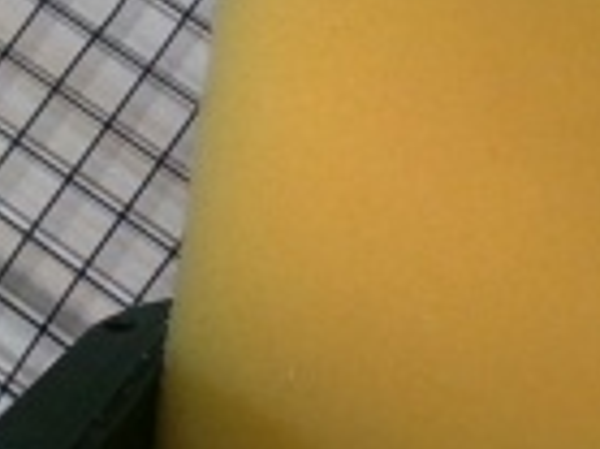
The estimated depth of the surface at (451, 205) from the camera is eight centimetres.
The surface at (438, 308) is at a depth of eight centimetres.
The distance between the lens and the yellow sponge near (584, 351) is seven centimetres.
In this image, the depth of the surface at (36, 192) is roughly nineteen centimetres.
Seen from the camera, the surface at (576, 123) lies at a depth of eight centimetres.
